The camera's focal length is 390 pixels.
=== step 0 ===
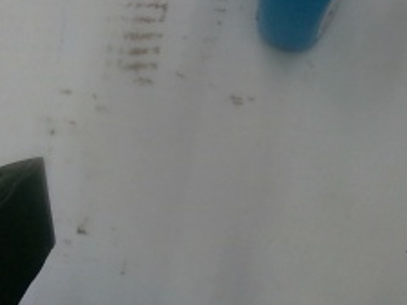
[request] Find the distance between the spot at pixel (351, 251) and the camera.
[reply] 10.0 in
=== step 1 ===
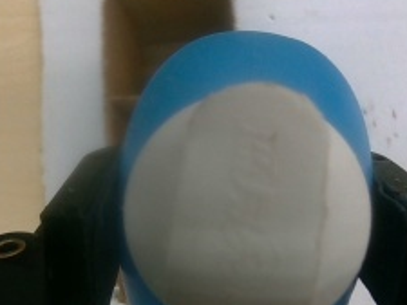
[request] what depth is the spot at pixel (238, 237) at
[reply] 2.8 in
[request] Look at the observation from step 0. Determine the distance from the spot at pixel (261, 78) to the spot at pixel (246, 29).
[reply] 1.4 in
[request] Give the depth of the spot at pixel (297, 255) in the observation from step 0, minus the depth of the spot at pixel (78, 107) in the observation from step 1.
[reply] -8.1 in
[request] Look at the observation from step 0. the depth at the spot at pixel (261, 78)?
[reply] 10.7 in
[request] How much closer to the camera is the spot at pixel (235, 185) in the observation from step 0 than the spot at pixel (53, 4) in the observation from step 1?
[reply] 8.2 in
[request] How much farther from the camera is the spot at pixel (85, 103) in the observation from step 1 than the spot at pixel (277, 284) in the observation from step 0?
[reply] 8.1 in
